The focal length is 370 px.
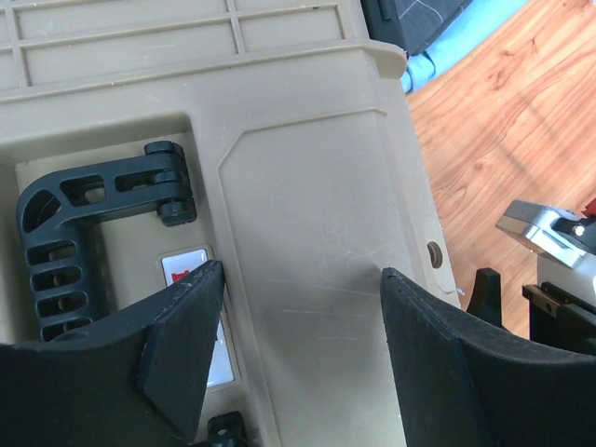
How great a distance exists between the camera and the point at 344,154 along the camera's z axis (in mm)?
152

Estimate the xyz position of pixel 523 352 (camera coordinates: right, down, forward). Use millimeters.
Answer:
(40, 23, 66)

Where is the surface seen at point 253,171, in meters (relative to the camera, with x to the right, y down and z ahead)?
(-0.020, -0.022, 0.147)

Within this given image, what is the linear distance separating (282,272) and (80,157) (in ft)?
0.315

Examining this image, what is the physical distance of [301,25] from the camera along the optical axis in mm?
158

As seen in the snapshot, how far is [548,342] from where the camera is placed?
24.4 cm

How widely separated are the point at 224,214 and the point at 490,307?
0.779 feet

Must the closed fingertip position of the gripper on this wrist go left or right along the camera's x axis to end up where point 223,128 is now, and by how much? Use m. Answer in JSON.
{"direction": "left", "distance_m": 0.031}

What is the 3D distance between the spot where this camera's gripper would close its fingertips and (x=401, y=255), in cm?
4.2

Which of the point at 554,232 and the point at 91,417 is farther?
the point at 554,232

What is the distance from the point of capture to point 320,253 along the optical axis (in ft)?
0.482

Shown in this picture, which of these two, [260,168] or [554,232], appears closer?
[260,168]

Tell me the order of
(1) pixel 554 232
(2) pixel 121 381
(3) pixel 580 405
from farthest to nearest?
(1) pixel 554 232 > (2) pixel 121 381 > (3) pixel 580 405

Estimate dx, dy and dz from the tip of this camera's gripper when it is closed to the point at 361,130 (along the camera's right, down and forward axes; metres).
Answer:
(0.025, -0.059, 0.005)

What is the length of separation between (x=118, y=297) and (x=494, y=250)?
0.375 m

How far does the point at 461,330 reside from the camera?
8.3 cm

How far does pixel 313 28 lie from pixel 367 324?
0.129 metres

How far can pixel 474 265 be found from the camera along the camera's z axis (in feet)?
1.274

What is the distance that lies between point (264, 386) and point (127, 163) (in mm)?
102

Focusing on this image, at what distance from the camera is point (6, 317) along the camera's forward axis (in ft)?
0.436

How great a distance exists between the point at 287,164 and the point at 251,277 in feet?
0.156

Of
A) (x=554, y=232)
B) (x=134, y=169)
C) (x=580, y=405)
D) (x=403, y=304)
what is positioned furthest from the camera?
(x=554, y=232)

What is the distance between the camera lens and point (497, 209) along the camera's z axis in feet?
1.301

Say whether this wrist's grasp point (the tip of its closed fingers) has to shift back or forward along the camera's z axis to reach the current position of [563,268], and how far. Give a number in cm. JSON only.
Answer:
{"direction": "forward", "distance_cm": 7.7}

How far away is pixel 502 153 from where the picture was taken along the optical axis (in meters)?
0.403

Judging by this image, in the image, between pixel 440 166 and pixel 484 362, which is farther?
pixel 440 166

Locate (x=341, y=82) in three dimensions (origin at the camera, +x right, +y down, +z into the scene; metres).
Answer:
(0.016, -0.062, 0.156)
